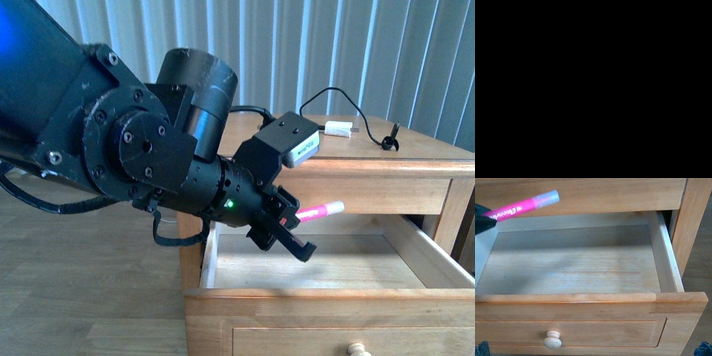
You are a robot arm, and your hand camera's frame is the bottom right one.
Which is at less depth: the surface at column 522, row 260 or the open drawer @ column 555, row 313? open drawer @ column 555, row 313
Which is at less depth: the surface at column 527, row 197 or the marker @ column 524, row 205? marker @ column 524, row 205
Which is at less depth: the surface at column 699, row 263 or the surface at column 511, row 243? surface at column 511, row 243
